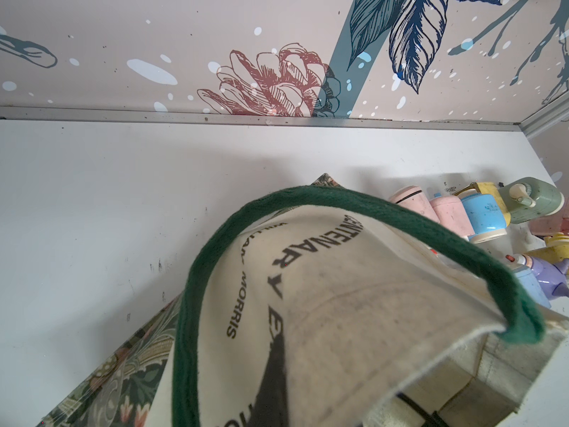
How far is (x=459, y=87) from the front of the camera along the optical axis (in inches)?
19.99

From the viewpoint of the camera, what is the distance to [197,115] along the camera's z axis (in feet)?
1.389

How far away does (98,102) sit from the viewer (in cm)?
38.0

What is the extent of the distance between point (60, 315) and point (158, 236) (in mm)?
122

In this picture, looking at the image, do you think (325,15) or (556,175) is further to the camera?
(556,175)

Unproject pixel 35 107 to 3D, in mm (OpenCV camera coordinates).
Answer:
(-371, -148, 359)

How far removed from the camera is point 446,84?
49.3 centimetres

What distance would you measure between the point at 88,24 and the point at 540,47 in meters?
0.761

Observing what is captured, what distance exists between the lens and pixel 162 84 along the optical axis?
1.235 ft

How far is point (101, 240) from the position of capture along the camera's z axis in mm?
305

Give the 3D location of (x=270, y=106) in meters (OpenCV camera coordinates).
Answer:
(-0.026, -0.191, 0.452)

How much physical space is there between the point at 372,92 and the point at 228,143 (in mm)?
304

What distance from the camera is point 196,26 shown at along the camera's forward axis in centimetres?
31.7

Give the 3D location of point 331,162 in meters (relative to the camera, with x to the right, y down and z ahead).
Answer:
(0.086, -0.087, 0.435)

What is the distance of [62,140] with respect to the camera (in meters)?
0.339

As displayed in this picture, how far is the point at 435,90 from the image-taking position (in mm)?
501

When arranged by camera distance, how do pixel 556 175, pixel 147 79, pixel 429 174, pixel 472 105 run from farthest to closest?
pixel 556 175 → pixel 472 105 → pixel 429 174 → pixel 147 79

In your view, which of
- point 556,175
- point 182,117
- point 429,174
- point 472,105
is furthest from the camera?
point 556,175

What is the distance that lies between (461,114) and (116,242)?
762mm

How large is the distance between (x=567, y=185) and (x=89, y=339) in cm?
102.7

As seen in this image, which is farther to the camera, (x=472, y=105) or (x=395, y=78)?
(x=472, y=105)

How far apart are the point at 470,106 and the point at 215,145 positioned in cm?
60.5

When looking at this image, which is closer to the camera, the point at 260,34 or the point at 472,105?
the point at 260,34
